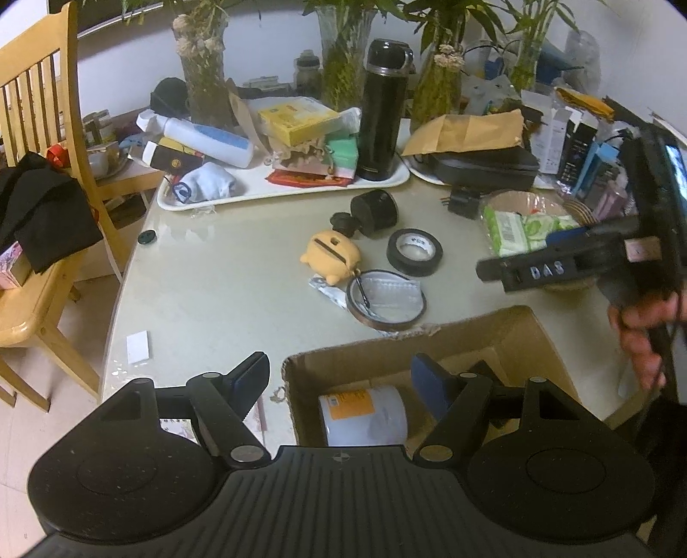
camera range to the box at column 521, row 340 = 0.279m
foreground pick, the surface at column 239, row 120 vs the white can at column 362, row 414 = the white can at column 362, row 414
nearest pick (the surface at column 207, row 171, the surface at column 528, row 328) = the surface at column 528, row 328
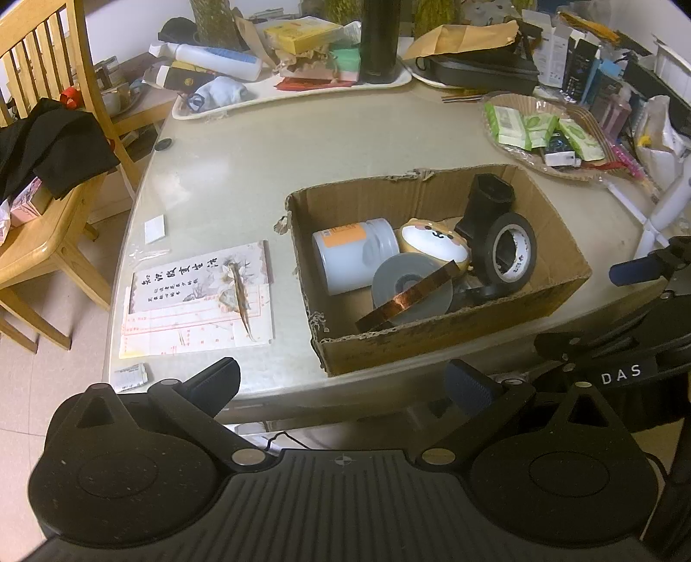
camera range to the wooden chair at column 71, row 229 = 0.425m
